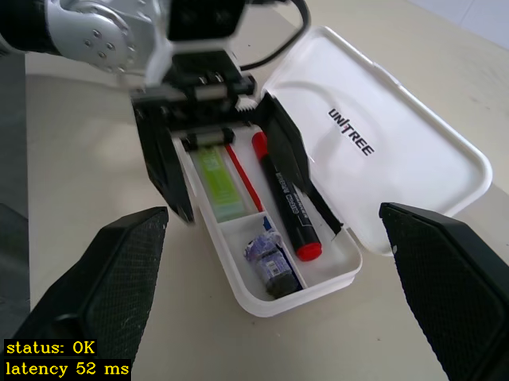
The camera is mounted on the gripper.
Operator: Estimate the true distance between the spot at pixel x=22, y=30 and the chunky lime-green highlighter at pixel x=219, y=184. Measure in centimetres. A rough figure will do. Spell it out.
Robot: eighteen centimetres
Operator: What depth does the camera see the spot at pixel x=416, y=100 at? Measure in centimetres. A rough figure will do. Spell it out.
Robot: eighteen centimetres
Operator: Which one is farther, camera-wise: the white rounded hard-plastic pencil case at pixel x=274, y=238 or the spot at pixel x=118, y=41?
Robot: the spot at pixel x=118, y=41
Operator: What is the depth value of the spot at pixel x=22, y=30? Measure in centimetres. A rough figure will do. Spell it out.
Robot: twenty-two centimetres
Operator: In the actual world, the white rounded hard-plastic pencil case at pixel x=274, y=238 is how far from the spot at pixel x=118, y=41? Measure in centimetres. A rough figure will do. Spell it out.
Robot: seventeen centimetres
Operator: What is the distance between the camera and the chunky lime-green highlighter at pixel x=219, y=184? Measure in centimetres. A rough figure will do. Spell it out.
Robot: twenty centimetres
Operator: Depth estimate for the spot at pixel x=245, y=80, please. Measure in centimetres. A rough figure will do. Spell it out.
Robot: eighteen centimetres
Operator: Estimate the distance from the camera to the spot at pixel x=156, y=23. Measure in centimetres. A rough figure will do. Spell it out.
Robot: sixteen centimetres
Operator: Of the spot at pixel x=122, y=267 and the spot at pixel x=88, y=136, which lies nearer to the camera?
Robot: the spot at pixel x=122, y=267
